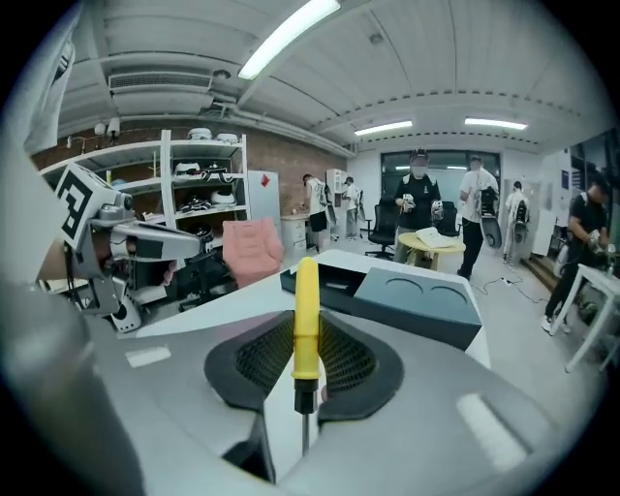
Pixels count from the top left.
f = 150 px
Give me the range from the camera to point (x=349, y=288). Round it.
0.4 meters.
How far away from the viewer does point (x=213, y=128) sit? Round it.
1.9 meters.
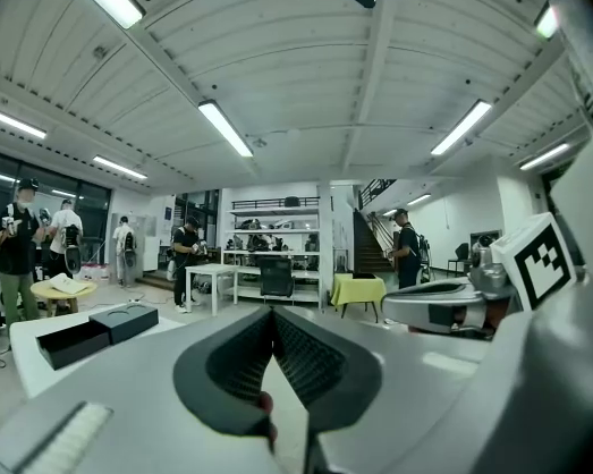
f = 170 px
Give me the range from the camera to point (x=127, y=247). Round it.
3.0 meters.
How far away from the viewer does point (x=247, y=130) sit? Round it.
2.3 meters.
